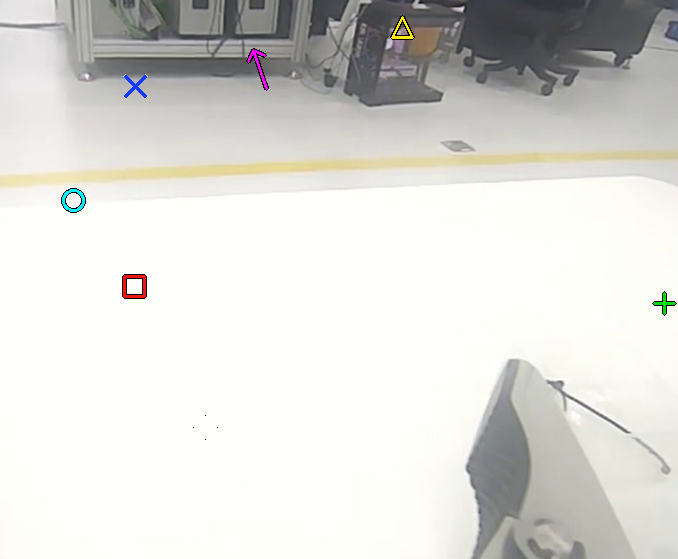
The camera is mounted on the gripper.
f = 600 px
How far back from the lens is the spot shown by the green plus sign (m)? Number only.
0.63

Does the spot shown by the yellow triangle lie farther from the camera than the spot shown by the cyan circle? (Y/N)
Y

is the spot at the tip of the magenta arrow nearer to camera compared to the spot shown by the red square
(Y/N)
N

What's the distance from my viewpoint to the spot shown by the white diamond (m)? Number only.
0.37

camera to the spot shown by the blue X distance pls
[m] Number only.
3.10

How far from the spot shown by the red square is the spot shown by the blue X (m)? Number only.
2.95

